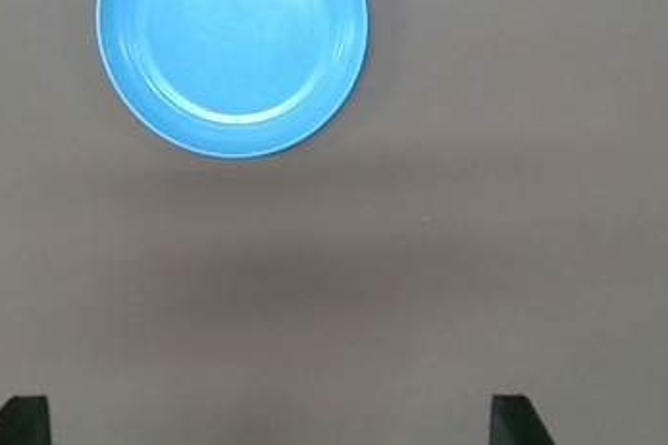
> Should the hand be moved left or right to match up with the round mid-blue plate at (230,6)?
Left.
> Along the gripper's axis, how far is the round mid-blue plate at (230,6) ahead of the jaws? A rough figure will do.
41 centimeters.
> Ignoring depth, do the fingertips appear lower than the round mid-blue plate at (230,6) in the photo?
Yes.
